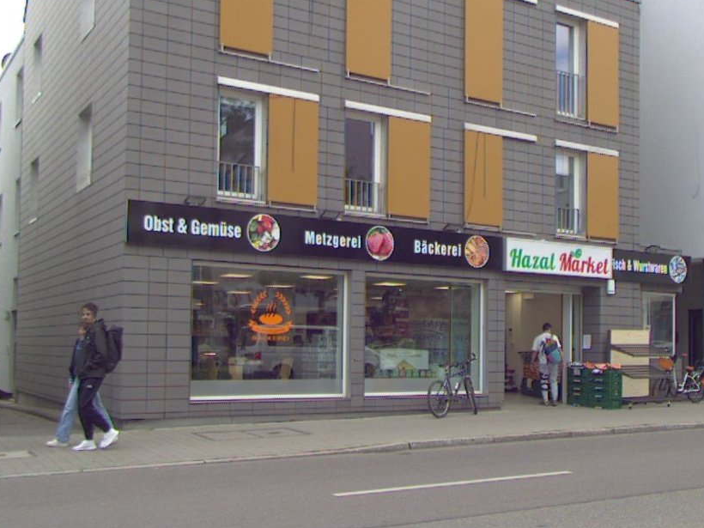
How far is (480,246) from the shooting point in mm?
16755

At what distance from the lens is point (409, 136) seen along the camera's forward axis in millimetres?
16115

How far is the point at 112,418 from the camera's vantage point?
11.1 meters

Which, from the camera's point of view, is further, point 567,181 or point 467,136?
point 567,181

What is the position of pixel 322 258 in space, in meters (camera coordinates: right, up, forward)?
(-0.52, 0.08, 15.05)

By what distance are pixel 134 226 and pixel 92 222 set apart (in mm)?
1879

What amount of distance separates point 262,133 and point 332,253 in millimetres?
2377

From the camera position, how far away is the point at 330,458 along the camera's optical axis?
399 inches

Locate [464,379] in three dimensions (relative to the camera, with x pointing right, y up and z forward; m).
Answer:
(2.16, -2.11, 16.00)

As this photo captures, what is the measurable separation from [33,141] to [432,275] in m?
9.76

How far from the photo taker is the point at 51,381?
17.2 meters

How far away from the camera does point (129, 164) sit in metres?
13.4

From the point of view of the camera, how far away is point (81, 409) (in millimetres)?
11088

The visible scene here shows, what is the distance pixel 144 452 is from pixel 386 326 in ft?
34.5

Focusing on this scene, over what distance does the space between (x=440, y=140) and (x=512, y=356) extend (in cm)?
720

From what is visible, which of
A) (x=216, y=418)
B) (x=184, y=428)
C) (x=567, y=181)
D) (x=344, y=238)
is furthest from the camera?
(x=567, y=181)

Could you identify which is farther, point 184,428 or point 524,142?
point 524,142

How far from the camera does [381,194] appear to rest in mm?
15813

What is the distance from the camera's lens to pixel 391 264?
15.8m

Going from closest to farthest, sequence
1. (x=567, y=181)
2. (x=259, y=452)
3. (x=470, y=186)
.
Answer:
(x=259, y=452) → (x=470, y=186) → (x=567, y=181)

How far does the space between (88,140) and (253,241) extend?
3615 millimetres

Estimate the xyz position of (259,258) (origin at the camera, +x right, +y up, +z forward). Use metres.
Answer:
(-1.57, 0.08, 14.42)

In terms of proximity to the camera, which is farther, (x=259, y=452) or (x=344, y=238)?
(x=344, y=238)
